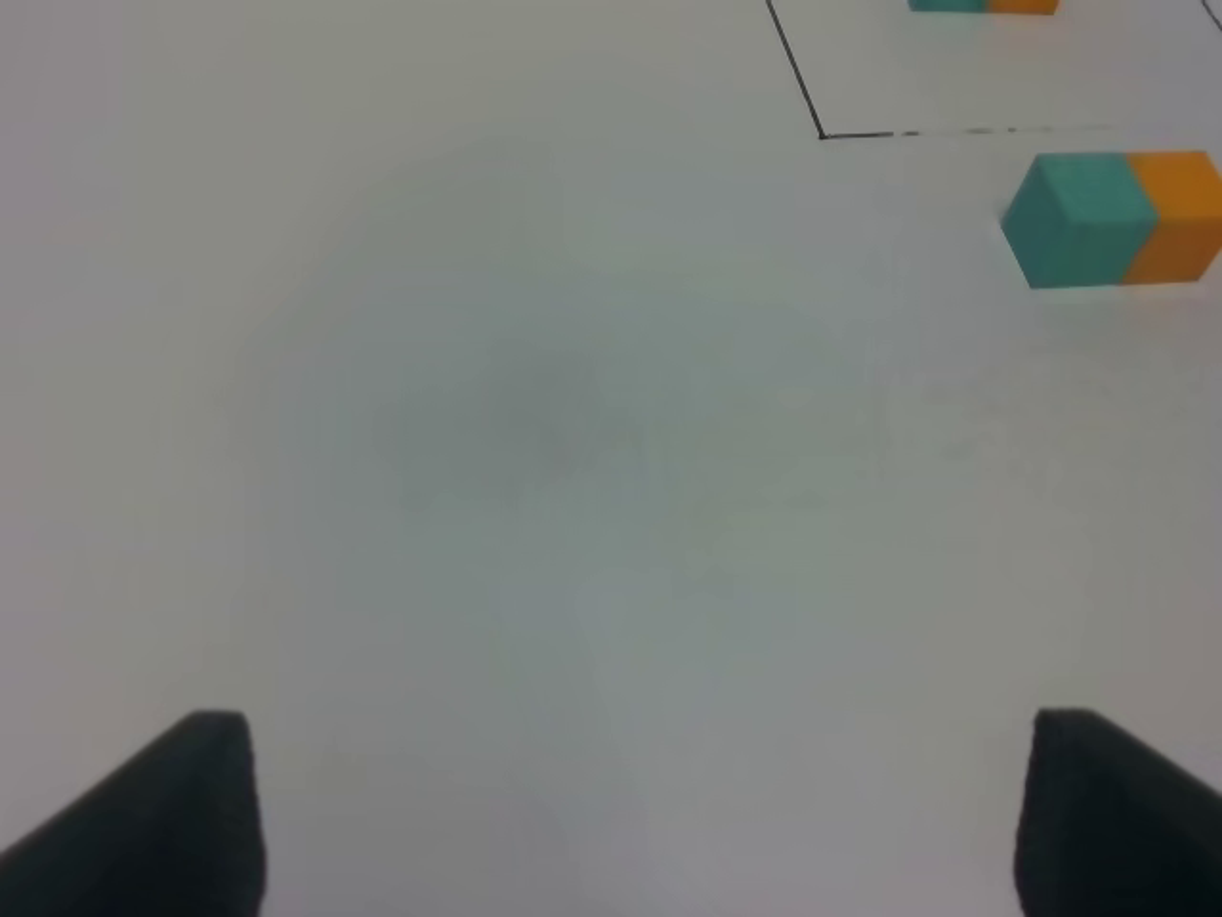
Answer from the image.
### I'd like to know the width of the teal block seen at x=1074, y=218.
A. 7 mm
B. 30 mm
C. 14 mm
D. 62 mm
D

